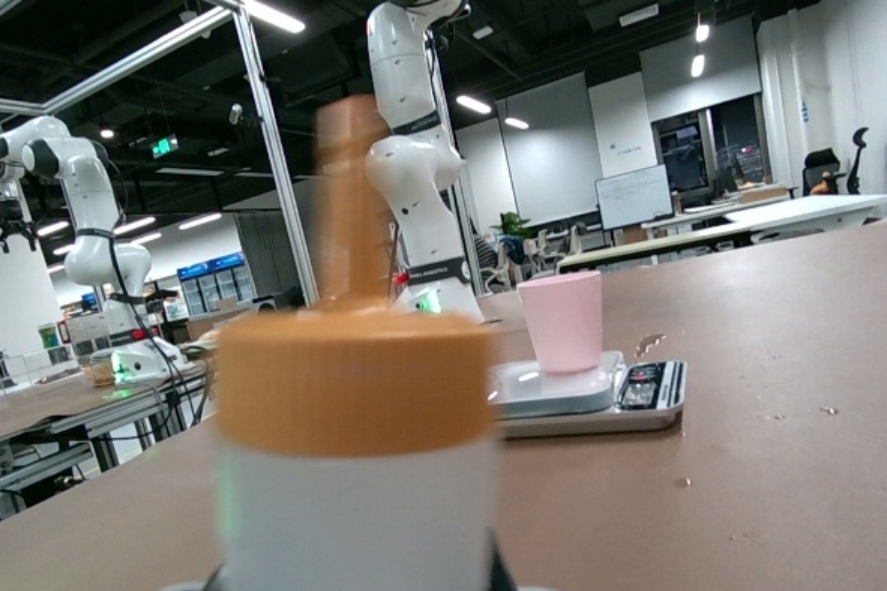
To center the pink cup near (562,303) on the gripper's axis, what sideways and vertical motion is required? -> 14.5 cm right and 5.4 cm up
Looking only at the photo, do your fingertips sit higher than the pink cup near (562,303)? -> no
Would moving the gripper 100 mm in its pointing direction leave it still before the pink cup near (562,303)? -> yes
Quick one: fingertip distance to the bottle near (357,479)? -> 8.3 cm
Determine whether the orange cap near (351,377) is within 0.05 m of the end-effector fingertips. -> no
